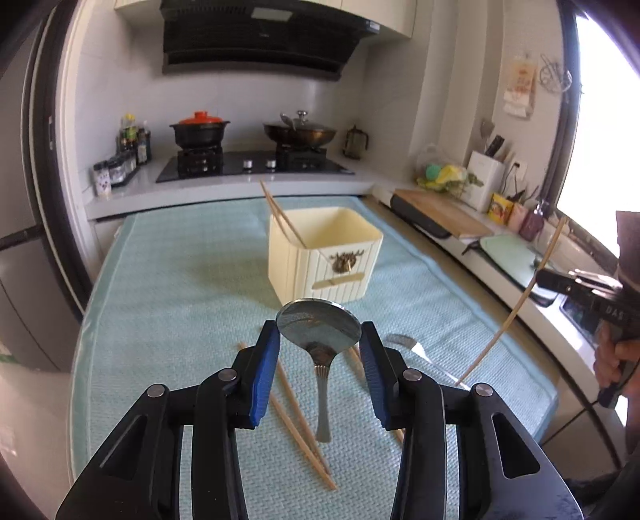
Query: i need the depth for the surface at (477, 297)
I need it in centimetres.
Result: 49.8 centimetres
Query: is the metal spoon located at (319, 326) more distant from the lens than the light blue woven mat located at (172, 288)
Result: no
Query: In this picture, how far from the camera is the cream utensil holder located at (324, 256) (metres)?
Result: 0.337 metres
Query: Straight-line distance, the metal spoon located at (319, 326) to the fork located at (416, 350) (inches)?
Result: 11.9 inches
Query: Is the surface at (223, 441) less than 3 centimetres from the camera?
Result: no
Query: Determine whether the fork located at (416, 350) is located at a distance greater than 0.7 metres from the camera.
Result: no
